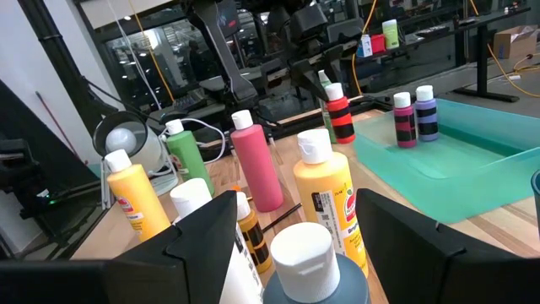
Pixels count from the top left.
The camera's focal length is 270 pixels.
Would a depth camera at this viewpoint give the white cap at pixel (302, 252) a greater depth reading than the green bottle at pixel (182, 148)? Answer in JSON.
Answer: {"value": "no"}
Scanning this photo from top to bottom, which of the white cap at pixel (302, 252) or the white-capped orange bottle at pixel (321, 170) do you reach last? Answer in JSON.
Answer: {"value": "the white cap"}
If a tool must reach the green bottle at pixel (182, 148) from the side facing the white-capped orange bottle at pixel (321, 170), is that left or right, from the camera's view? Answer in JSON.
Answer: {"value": "right"}
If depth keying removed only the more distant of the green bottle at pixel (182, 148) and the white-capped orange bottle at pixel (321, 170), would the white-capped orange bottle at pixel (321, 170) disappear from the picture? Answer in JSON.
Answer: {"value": "no"}
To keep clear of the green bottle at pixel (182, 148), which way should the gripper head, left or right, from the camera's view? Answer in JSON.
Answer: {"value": "right"}
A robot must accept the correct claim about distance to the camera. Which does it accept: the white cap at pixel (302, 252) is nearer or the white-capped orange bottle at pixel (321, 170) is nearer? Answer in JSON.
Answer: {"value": "the white cap is nearer"}
